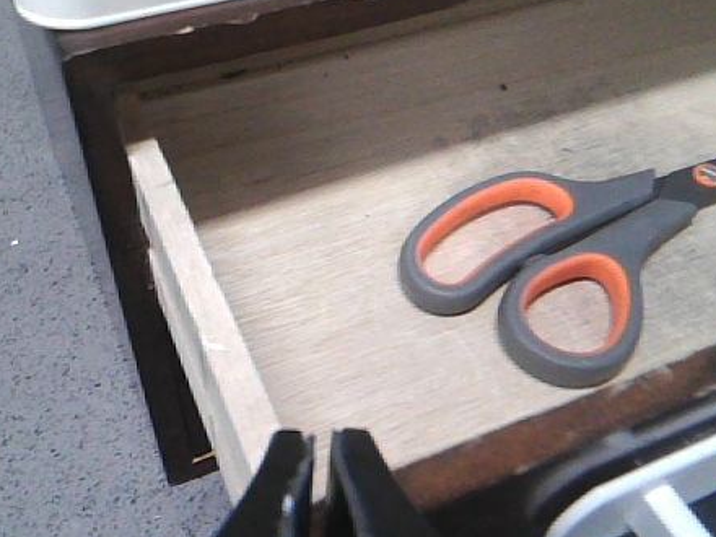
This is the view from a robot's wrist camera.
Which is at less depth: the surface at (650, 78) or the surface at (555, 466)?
surface at (555, 466)

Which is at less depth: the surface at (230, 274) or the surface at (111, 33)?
surface at (111, 33)

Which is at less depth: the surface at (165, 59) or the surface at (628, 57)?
surface at (165, 59)

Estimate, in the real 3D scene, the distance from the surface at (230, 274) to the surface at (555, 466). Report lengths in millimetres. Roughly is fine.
135

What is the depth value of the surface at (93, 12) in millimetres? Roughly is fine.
196

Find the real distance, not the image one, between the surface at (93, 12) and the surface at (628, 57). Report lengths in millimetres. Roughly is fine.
237

